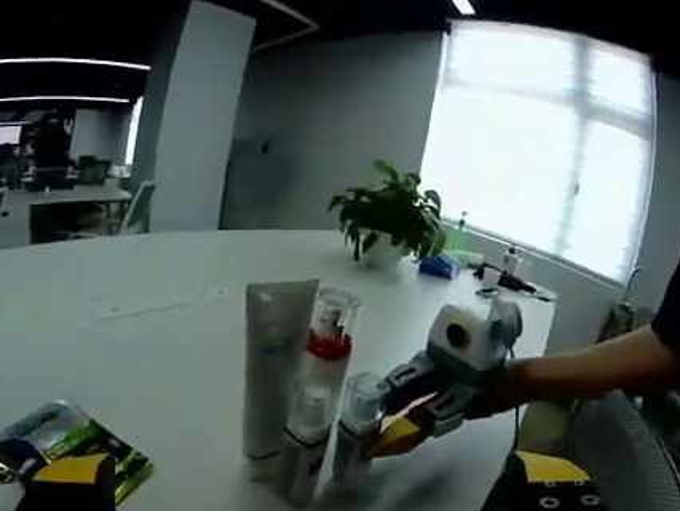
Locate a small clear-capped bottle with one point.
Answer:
(358, 415)

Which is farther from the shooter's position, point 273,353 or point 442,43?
point 442,43

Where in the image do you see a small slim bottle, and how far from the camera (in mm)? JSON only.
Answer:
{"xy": [307, 443], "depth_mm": 211}

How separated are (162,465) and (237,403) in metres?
0.13

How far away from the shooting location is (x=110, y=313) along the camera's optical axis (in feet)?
1.55

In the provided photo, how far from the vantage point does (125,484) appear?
193mm

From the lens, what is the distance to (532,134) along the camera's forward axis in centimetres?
208.1

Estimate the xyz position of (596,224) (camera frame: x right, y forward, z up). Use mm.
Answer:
(1771, 1832, 290)

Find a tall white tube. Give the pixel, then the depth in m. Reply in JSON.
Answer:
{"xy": [276, 368], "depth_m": 0.226}

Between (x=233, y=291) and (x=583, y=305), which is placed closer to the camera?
(x=233, y=291)

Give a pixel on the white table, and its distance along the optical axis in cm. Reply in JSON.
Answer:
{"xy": [35, 323], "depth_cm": 37.5}

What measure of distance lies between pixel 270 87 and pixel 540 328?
380.5 cm

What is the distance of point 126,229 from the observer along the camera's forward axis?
5.517ft

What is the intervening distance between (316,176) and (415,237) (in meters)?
2.35

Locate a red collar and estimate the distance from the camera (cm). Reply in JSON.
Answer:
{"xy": [331, 342], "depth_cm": 27.4}

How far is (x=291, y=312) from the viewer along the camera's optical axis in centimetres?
22.7

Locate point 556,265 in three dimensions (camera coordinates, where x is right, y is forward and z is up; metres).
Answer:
(1.492, 1.980, -0.015)

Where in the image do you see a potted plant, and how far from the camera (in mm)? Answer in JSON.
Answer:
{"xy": [390, 214], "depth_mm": 1050}

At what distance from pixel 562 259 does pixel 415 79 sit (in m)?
1.86

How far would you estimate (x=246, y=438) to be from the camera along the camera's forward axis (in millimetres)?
240

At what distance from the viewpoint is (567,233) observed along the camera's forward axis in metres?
1.97

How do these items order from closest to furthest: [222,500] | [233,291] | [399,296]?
[222,500] < [233,291] < [399,296]

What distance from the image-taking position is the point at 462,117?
94.56 inches
